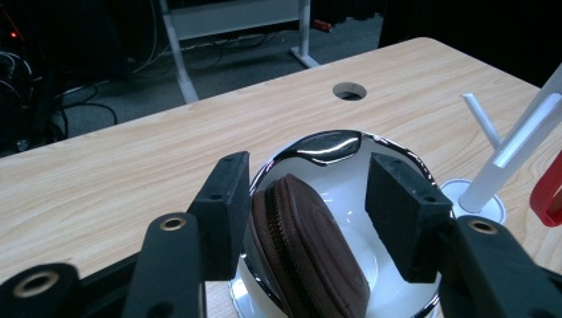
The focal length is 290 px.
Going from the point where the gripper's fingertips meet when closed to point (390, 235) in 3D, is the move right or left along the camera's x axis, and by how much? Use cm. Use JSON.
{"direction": "right", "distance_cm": 2.2}

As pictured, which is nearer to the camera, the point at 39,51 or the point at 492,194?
the point at 492,194

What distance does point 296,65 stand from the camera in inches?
70.35

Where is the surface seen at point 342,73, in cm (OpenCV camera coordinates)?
(10.1, -13.7, 46.1)

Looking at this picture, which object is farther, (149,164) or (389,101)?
(389,101)

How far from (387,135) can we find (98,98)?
166.4cm

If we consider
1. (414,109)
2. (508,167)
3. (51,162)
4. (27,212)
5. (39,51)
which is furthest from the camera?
(39,51)

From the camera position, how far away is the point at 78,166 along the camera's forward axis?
1.068 feet

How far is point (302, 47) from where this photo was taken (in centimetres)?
176.0

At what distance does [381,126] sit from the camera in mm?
368

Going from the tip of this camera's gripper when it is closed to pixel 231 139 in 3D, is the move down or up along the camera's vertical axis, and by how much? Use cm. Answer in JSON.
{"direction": "up", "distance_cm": 3.0}

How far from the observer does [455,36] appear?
3.232ft

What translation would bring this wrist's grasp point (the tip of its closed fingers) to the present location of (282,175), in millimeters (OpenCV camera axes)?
(-9, 4, 66)

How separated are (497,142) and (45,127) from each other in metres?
1.62

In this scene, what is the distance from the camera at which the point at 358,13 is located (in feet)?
7.42

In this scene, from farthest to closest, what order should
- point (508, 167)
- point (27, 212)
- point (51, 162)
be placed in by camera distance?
point (51, 162)
point (27, 212)
point (508, 167)

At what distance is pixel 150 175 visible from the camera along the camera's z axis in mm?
315

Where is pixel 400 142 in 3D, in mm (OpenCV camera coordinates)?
(147, -19, 346)

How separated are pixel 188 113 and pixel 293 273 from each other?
1.035ft

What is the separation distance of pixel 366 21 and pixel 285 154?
2497mm

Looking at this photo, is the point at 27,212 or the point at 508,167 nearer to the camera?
the point at 508,167

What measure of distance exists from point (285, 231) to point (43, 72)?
73.32 inches

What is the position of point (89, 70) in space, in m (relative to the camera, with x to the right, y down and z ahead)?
(-0.980, -0.452, 1.466)

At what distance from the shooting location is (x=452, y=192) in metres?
0.28

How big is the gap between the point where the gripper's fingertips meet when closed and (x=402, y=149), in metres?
0.11

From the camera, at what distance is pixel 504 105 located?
39.7 cm

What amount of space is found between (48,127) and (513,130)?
1662 mm
